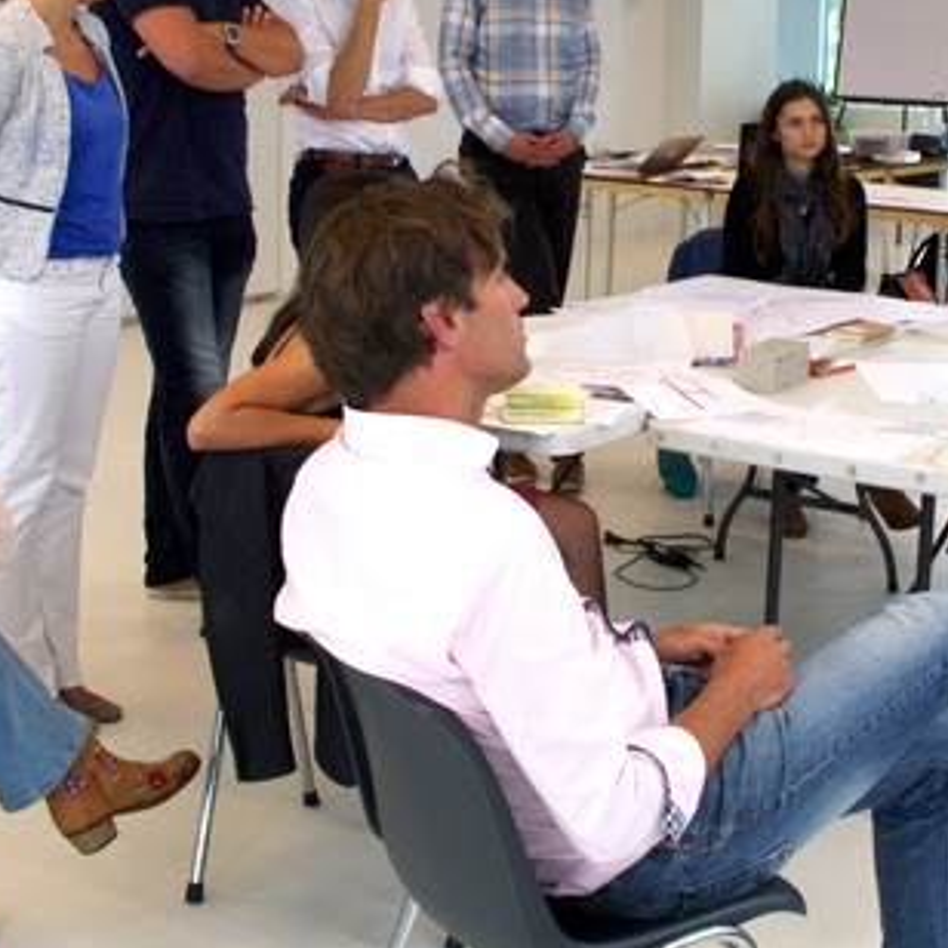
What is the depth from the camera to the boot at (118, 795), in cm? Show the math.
Edges: (66, 841), (192, 750)
Actual size parallel to the image plane ≈ 23.3 cm
Size in pixels = √((192 - 66)² + (841 - 750)²) = 155 px
Focal length ≈ 1840 px
Distance = focal length · actual size / size in pixels = 1840 · 23.3 / 155 = 276.6 cm
